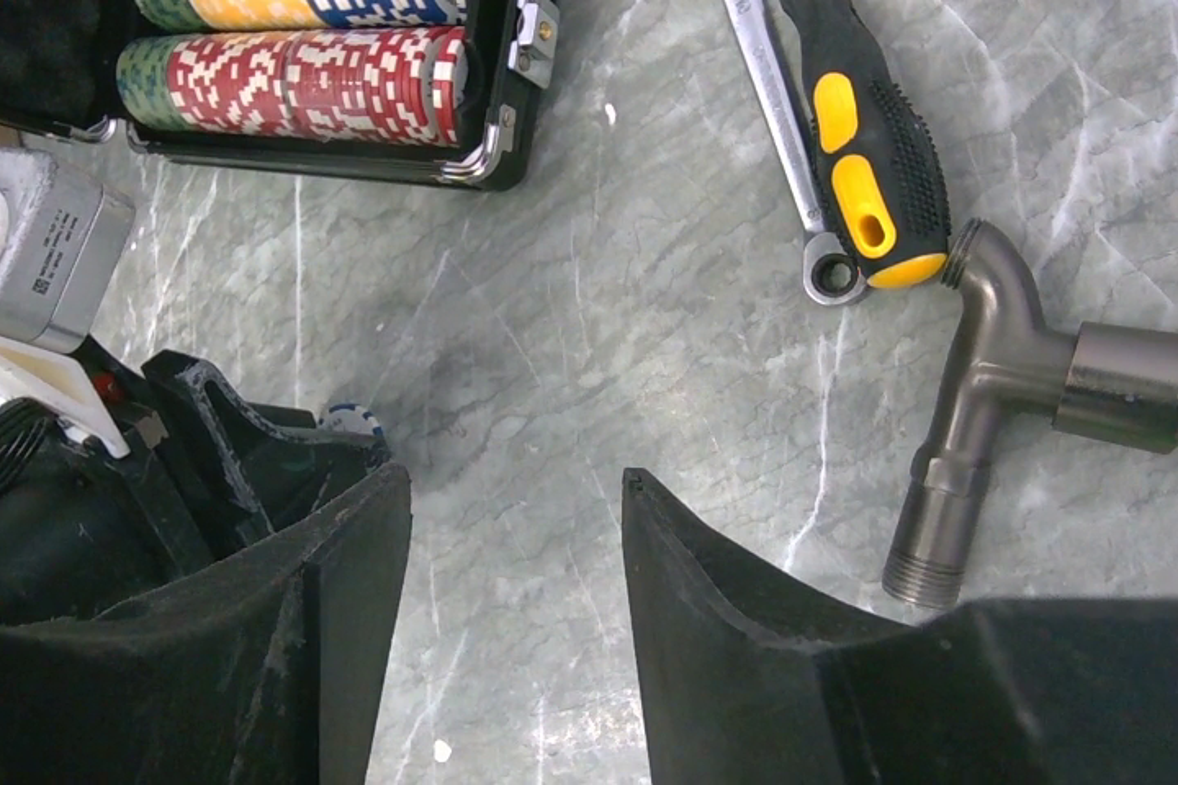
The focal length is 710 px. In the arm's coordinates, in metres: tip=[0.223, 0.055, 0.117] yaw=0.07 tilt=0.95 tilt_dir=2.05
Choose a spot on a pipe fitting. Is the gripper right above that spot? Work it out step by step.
Pipe fitting: at (1116, 380)
Going straight down, the gripper lands at: (680, 434)
Error right in the image: about 0.116 m
Error up in the image: about 0.021 m
Image right, in the arm's axes = (cos(yaw), sin(yaw)) = (cos(0.07), sin(0.07)) = (0.998, 0.070)
Image up, in the arm's axes = (-sin(yaw), cos(yaw)) = (-0.070, 0.998)
Move = error right * image right + error up * image up = 0.116 * (0.998, 0.070) + 0.021 * (-0.070, 0.998) = (0.114, 0.029) m
Goal = tip + move = (0.223, 0.055) + (0.114, 0.029) = (0.337, 0.084) m
Distance to move = sqrt(0.114^2 + 0.029^2) = 0.118 m
Lined up (within 0.02 m)? 0.118 >= 0.02, so no
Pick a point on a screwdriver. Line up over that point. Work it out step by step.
Screwdriver: at (876, 164)
Going straight down, the gripper lands at: (680, 434)
Error right in the image: about 0.063 m
Error up in the image: about 0.078 m
Image right, in the arm's axes = (cos(yaw), sin(yaw)) = (cos(0.07), sin(0.07)) = (0.998, 0.070)
Image up, in the arm's axes = (-sin(yaw), cos(yaw)) = (-0.070, 0.998)
Move = error right * image right + error up * image up = 0.063 * (0.998, 0.070) + 0.078 * (-0.070, 0.998) = (0.057, 0.082) m
Goal = tip + move = (0.223, 0.055) + (0.057, 0.082) = (0.280, 0.137) m
Distance to move = sqrt(0.057^2 + 0.082^2) = 0.100 m
Already lined up (within 0.02 m)? 0.100 >= 0.02, so no
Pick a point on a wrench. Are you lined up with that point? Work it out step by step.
Wrench: at (831, 278)
Going straight down, the gripper lands at: (680, 434)
Error right in the image: about 0.049 m
Error up in the image: about 0.051 m
Image right, in the arm's axes = (cos(yaw), sin(yaw)) = (cos(0.07), sin(0.07)) = (0.998, 0.070)
Image up, in the arm's axes = (-sin(yaw), cos(yaw)) = (-0.070, 0.998)
Move = error right * image right + error up * image up = 0.049 * (0.998, 0.070) + 0.051 * (-0.070, 0.998) = (0.045, 0.054) m
Goal = tip + move = (0.223, 0.055) + (0.045, 0.054) = (0.268, 0.109) m
Distance to move = sqrt(0.045^2 + 0.054^2) = 0.070 m
Lined up (within 0.02 m)? 0.070 >= 0.02, so no
